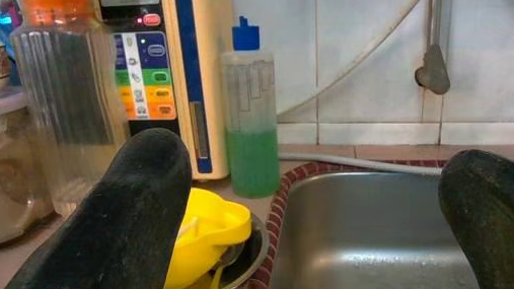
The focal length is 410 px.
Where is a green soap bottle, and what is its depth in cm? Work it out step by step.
Pixel: (248, 67)
Opposite edges: (244, 17), (257, 197)
Apparent span = √((257 - 244)² + (197 - 17)²) = 180 px
True span ≈ 21.0 cm
Distance from the camera = focal length · true span / apparent span = 410 · 21.0 / 180 = 47.8 cm
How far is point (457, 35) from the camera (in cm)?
59.2
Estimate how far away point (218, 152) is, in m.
0.487
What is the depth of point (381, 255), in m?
0.604
